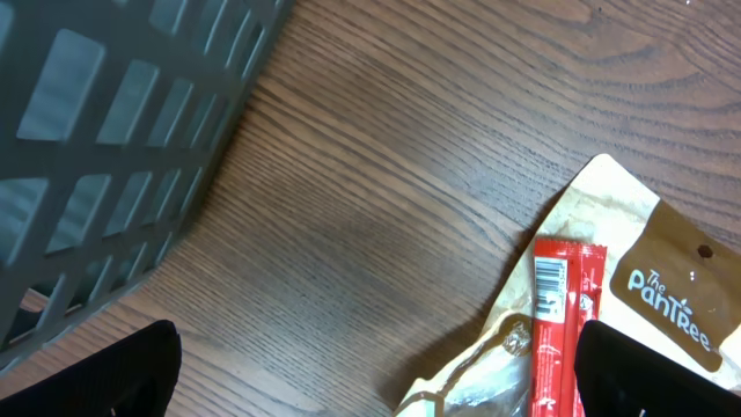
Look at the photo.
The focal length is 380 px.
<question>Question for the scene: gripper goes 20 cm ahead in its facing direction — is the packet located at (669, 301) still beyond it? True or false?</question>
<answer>false</answer>
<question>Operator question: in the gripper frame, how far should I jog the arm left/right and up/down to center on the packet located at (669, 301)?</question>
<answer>15.8 cm to the right; 5.8 cm down</answer>
